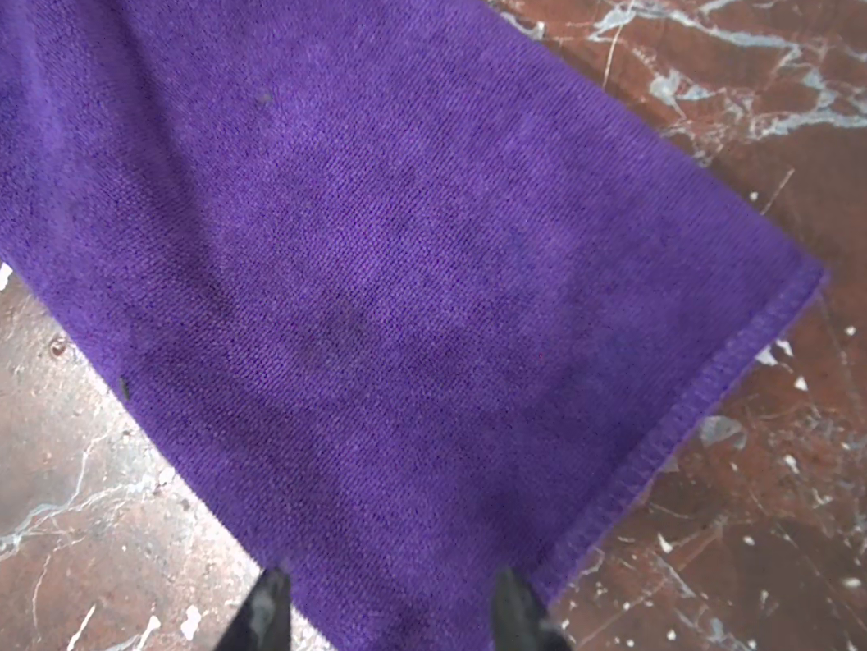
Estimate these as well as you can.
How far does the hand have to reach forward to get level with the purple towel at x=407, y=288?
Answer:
7.1 centimetres.
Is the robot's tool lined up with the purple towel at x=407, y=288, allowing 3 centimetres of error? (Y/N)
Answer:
Y.
